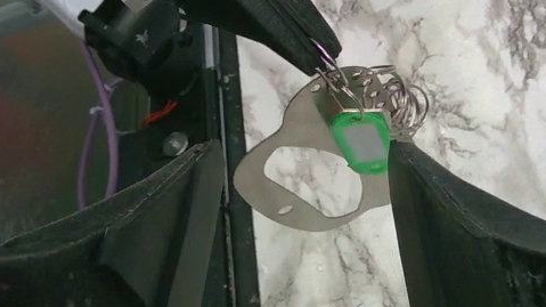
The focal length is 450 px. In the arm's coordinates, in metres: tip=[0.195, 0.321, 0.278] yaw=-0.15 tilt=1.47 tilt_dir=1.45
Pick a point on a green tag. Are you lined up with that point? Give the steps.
Green tag: at (360, 135)
Going straight down, the gripper lands at: (394, 295)
Gap right in the picture ≈ 0.017 m (measured parallel to the ground, though from here the point appears left of the landing spot)
Gap up in the picture ≈ 0.018 m
Picture right, in the arm's axes = (cos(yaw), sin(yaw)) = (cos(-0.15), sin(-0.15)) = (0.989, -0.149)
Picture up, in the arm's axes = (-sin(yaw), cos(yaw)) = (0.149, 0.989)
Move = gap right · picture right + gap up · picture up = 0.017 · (0.989, -0.149) + 0.018 · (0.149, 0.989) = (0.019, 0.015) m
New position = tip + move = (0.195, 0.321) + (0.019, 0.015) = (0.214, 0.336) m
Length of the move = √(0.019² + 0.015²) = 0.024 m
Lined up (within 0.02 m)? 0.024 ≥ 0.02, so no
